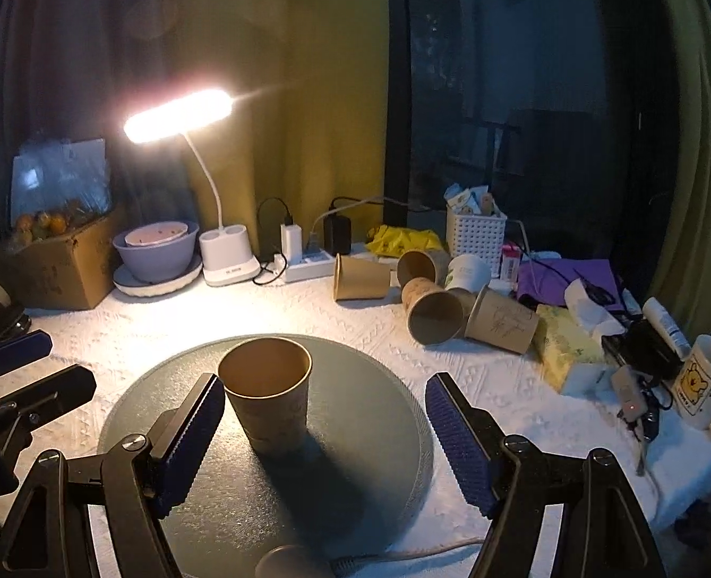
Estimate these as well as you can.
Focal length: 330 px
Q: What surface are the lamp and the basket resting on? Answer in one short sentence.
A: They are on a table covered with a white, textured cloth.
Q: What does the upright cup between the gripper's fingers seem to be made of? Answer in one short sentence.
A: It seems to be made of brown paper.
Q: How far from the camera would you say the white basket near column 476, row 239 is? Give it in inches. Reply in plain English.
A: The distance from the camera to the white basket near column 476, row 239 comes out to 21.1 in.
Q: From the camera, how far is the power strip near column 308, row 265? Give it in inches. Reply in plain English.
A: From where the picture was taken, the power strip near column 308, row 265 is about 21.6 in away.
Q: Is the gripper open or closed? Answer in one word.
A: Open
